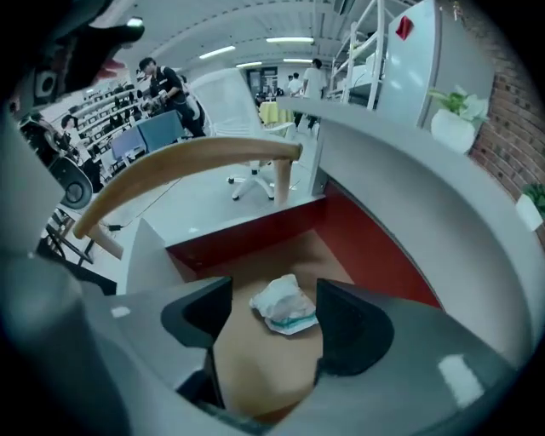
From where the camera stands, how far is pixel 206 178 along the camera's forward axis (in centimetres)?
125.5

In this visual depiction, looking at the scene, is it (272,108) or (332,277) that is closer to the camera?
(332,277)

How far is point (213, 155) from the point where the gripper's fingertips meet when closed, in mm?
173

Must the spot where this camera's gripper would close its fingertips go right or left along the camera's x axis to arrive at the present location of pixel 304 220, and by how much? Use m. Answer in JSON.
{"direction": "right", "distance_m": 0.062}

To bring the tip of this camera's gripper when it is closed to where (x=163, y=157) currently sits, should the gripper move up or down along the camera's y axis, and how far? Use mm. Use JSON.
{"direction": "up", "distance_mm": 139}

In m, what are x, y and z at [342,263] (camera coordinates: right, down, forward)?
(0.121, 0.086, 0.207)

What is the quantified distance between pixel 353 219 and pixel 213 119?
912mm

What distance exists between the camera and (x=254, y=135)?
2.009 ft

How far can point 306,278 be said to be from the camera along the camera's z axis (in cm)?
20.2

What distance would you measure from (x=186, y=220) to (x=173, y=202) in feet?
1.11

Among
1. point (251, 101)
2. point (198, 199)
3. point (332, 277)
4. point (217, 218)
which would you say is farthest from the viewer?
point (198, 199)

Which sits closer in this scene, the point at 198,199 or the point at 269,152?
the point at 269,152

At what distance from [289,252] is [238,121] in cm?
69.8

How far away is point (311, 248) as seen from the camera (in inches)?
9.47

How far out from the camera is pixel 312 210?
223mm

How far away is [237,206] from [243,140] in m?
0.86

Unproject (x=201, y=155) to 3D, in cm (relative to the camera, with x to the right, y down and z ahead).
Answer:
(-10.6, -8.7, 16.3)

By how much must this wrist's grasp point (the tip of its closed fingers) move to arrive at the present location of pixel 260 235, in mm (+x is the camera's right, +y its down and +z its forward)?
(-18, -19, 107)

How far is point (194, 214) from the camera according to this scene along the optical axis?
93.5 centimetres

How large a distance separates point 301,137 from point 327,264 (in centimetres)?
247.8

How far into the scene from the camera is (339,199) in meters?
0.18

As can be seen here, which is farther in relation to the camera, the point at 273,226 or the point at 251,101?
the point at 251,101

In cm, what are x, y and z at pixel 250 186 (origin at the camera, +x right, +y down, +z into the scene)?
(-21.3, -25.2, 112.0)

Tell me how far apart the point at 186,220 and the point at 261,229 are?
95.8 cm

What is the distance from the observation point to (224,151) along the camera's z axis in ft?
0.54

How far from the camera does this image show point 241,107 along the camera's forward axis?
494 mm

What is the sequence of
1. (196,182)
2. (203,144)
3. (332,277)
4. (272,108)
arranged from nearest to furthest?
(203,144), (332,277), (196,182), (272,108)
